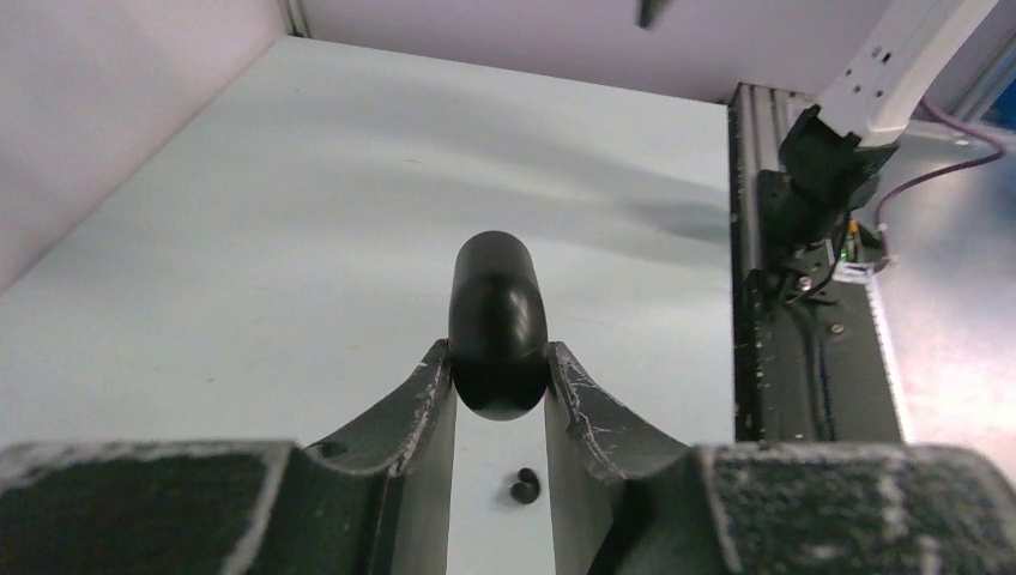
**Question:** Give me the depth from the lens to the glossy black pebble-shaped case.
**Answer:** It's 12.2 cm away.

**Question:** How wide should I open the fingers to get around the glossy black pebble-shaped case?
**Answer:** Something like 2.4 cm.

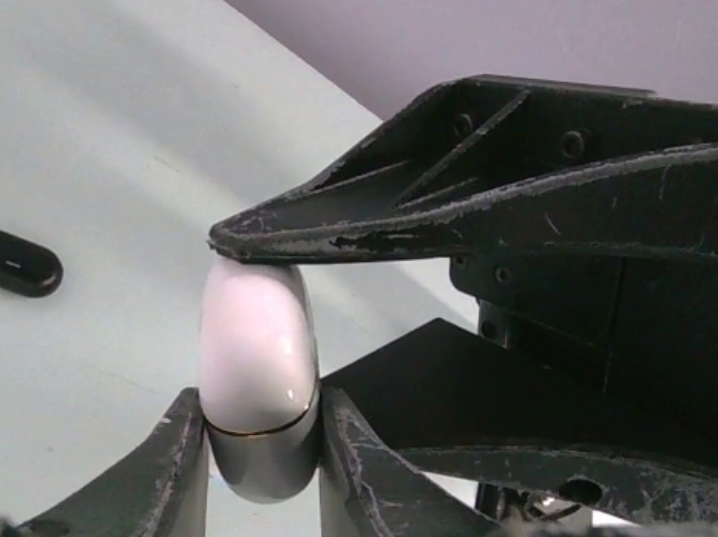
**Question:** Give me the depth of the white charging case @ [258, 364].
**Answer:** It's 12.1 cm away.

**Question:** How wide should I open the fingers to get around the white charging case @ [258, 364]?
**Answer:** Something like 2.3 cm.

